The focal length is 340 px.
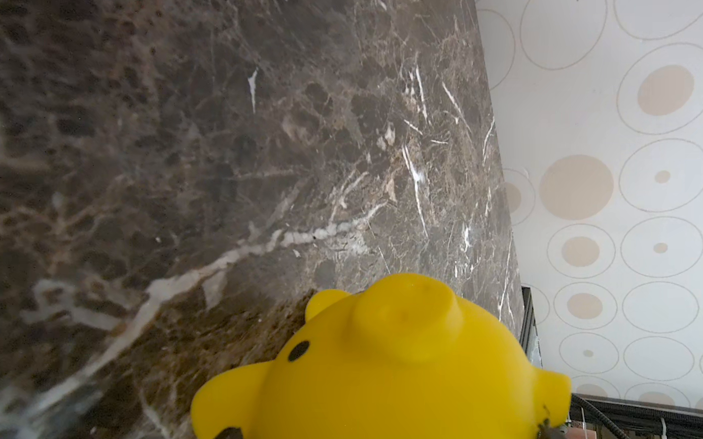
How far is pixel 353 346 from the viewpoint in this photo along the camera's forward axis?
0.303ft

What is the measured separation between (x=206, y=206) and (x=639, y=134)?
22.56 inches

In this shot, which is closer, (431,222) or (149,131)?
(149,131)

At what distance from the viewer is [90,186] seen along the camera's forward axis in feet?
0.338

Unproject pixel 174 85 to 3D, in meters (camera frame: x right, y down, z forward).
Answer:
(-0.058, -0.041, 0.125)

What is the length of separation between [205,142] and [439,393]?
4.38 inches

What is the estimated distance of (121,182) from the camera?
4.30 inches

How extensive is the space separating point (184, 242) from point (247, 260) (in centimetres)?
2.5

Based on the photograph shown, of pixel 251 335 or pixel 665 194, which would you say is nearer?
pixel 251 335

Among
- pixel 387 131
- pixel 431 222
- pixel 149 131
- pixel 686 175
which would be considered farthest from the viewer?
pixel 686 175

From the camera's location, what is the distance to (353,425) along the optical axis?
7.8 centimetres

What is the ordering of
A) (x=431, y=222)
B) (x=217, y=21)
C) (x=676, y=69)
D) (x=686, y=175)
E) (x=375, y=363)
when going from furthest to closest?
(x=686, y=175) → (x=676, y=69) → (x=431, y=222) → (x=217, y=21) → (x=375, y=363)

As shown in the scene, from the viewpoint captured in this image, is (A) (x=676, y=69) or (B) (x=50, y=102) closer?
(B) (x=50, y=102)

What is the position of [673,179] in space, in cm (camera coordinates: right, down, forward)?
(46.7, -5.4, 45.1)

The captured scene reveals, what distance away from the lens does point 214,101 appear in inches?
5.37

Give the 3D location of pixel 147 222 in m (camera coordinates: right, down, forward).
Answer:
(-0.062, 0.002, 0.113)

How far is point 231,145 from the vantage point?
0.139m

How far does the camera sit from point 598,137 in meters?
0.481

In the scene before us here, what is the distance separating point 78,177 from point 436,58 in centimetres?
29.5

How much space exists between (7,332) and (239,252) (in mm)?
63

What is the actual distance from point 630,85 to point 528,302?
14.30 inches

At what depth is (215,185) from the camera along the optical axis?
13.2 cm

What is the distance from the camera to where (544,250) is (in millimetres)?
589
